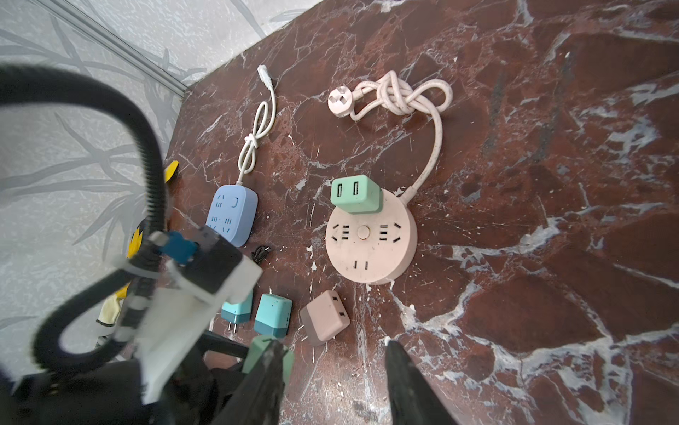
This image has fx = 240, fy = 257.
Query: After giving the photo a quarter turn to the right, is the gripper below or above the round pink power strip?
Result: above
Query: If this image were a map with north pointing up, which of the pink plug or the round pink power strip would lie further north?
Result: the round pink power strip
